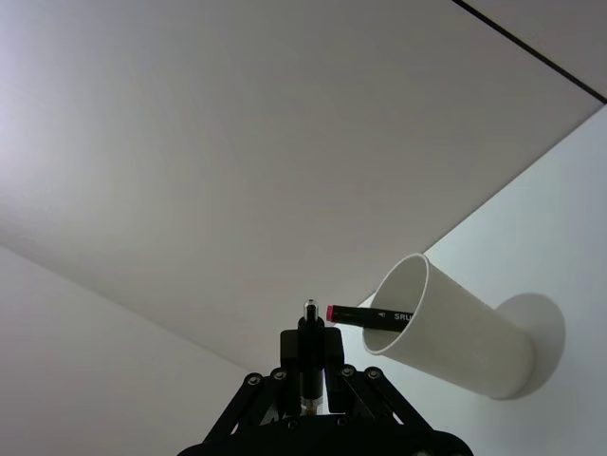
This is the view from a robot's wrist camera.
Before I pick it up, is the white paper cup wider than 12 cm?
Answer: no
